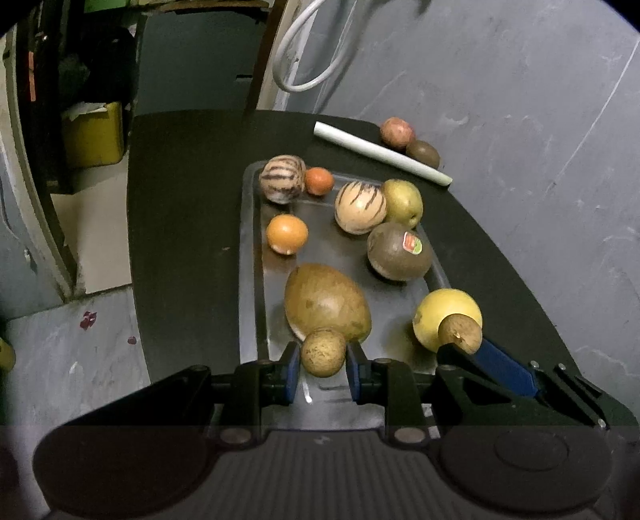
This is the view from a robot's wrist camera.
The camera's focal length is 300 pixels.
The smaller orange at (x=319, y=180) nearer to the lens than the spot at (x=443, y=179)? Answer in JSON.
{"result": true}
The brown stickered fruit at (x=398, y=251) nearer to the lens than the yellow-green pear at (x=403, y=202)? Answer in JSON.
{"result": true}
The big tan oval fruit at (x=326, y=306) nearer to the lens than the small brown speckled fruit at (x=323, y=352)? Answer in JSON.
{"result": false}
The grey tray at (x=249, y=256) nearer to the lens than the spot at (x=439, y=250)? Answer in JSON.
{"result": true}
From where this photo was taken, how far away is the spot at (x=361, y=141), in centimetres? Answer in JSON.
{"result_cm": 43.1}
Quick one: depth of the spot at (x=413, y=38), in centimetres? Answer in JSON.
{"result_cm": 43.6}
